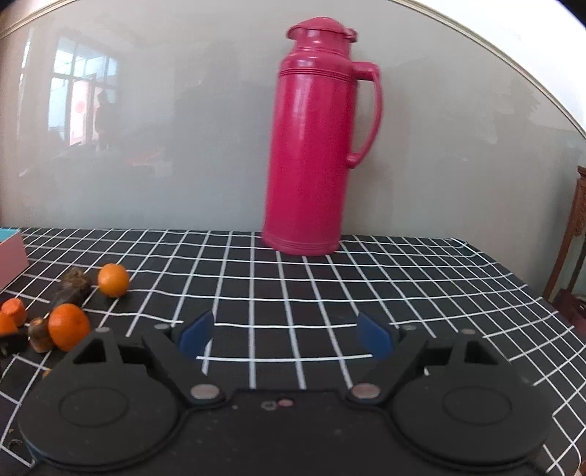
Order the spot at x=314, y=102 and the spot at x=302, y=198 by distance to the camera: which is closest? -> The spot at x=314, y=102
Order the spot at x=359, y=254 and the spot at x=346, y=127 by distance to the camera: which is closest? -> The spot at x=346, y=127
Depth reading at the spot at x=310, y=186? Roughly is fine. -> 40 centimeters
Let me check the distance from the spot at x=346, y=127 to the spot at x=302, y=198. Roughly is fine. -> 13 centimeters
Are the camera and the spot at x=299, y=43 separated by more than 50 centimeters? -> No
